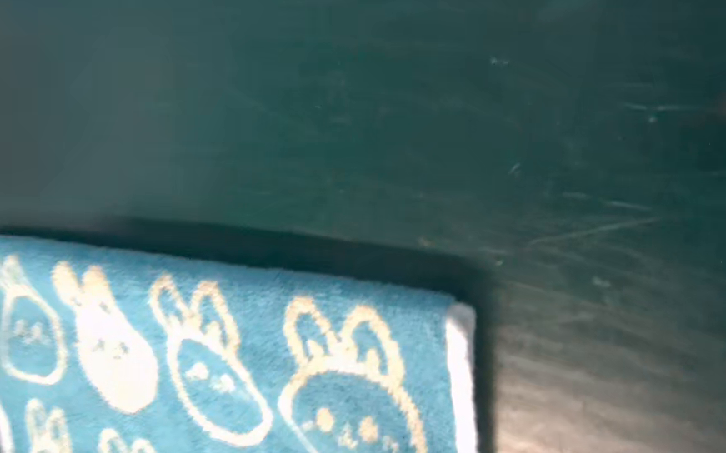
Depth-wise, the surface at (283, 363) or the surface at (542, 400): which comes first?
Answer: the surface at (542, 400)
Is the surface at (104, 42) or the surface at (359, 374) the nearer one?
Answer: the surface at (359, 374)
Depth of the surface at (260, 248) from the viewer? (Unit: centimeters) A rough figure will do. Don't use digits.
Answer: twenty centimetres
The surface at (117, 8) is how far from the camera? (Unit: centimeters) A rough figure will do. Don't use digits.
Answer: twenty centimetres
